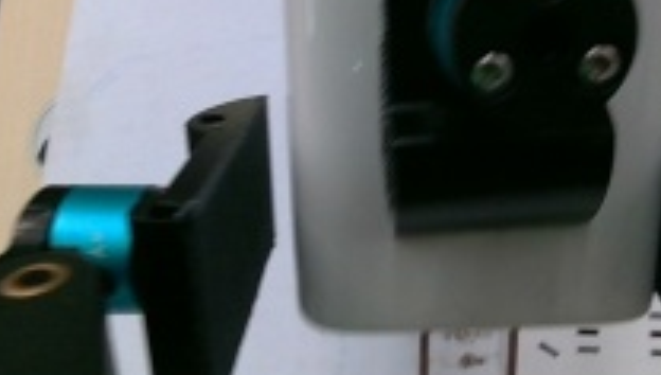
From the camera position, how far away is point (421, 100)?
0.075m

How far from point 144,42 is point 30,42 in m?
0.115

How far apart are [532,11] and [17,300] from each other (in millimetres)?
58

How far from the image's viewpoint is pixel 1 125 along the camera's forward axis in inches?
18.76

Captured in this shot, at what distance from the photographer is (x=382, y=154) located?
83mm

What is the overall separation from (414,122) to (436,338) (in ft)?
0.785

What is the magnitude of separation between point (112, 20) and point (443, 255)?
1.260 feet

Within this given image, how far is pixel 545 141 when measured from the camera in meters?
0.076

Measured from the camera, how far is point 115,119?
1.345ft

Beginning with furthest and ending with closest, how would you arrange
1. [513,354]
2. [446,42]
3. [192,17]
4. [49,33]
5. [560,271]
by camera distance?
[49,33] → [192,17] → [513,354] → [560,271] → [446,42]

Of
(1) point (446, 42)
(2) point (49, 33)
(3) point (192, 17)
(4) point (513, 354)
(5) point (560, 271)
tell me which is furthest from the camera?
(2) point (49, 33)

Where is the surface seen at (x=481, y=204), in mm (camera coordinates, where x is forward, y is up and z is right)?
(80, -2, 18)

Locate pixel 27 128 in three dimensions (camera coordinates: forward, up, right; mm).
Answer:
(463, 39, -195)

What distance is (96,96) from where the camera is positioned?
0.421m

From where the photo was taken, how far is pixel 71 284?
70 millimetres

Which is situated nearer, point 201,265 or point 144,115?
point 201,265

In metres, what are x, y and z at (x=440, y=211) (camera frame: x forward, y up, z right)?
(0.081, -0.003, 0.013)

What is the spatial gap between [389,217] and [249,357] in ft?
0.883

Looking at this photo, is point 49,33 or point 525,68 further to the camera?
point 49,33

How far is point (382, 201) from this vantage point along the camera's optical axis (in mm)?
88

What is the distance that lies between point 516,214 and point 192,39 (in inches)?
13.43

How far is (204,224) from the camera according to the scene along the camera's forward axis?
77 millimetres

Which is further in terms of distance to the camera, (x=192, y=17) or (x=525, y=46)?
(x=192, y=17)
